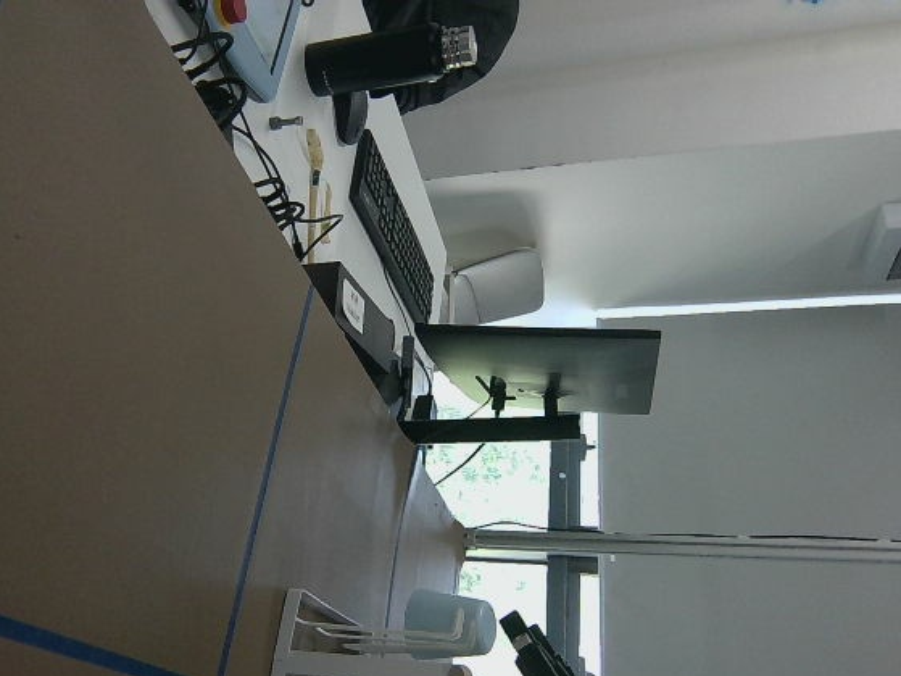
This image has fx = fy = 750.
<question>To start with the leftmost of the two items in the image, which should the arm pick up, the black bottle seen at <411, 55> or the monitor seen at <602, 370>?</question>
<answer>The black bottle</answer>
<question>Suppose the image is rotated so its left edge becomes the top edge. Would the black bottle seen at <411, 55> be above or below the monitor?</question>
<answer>Above</answer>
